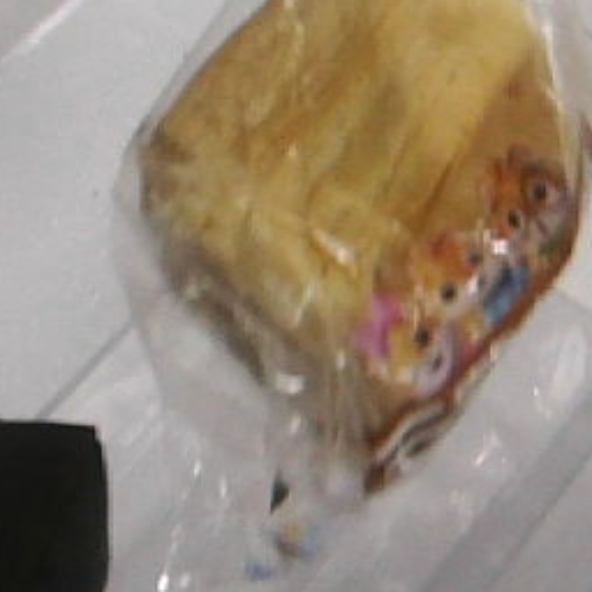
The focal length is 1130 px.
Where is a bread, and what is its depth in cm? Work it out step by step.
Pixel: (359, 174)
Edges: (232, 337), (534, 27)
Span in pixels = √((534 − 232)² + (337 − 27)²) = 433 px
Actual span ≈ 6.5 cm
Depth = focal length × actual span ÷ span in pixels = 1130 × 6.5 ÷ 433 = 17.0 cm
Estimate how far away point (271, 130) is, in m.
0.172
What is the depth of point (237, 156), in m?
0.170
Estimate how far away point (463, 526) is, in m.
0.317
